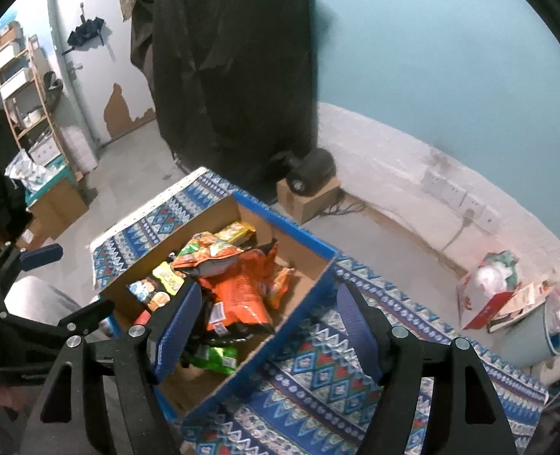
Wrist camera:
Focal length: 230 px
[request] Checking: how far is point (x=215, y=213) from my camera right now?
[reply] The camera is 409 millimetres from point (x=215, y=213).
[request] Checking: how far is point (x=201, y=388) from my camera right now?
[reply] The camera is 280 millimetres from point (x=201, y=388).
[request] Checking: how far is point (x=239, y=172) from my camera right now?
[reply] The camera is 824 millimetres from point (x=239, y=172).
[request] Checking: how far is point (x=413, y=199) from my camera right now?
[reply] The camera is 797 millimetres from point (x=413, y=199).
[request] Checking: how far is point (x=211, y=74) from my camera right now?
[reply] The camera is 526 millimetres from point (x=211, y=74).
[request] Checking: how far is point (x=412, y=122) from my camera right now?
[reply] The camera is 631 millimetres from point (x=412, y=122).
